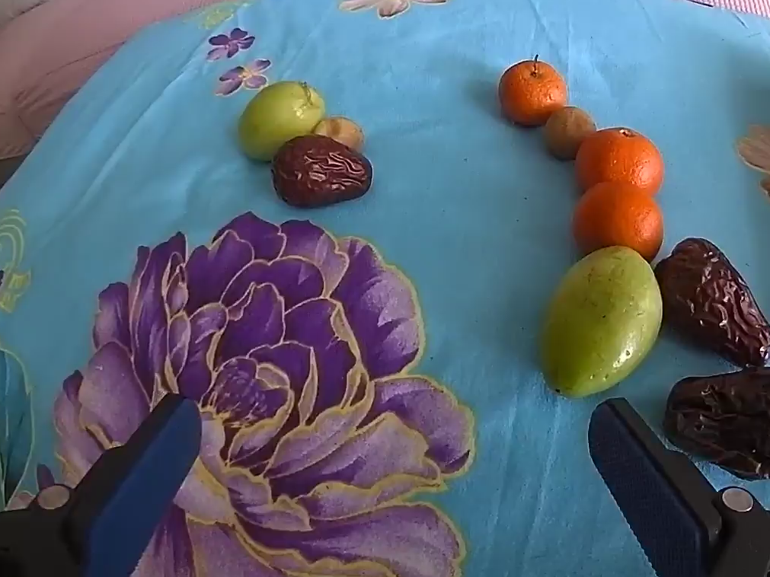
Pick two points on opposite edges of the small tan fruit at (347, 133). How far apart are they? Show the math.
Actual size ≈ 2.4 cm
Opposite edges: (320, 122), (364, 140)
Apparent size = √((364 − 320)² + (140 − 122)²) = 48 px
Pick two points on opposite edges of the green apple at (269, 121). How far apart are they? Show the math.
Actual size ≈ 4.9 cm
Opposite edges: (238, 143), (317, 90)
Apparent size = √((317 − 238)² + (143 − 90)²) = 95 px
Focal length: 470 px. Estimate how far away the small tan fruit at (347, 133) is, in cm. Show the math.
Depth = focal length × actual size / apparent size = 470 × 2.4 / 48 = 23.5 cm
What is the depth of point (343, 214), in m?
0.207
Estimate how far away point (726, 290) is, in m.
0.129
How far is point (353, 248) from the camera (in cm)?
19.3
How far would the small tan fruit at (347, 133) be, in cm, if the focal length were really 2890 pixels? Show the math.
Depth = focal length × actual size / apparent size = 2890 × 2.4 / 48 = 144.5 cm
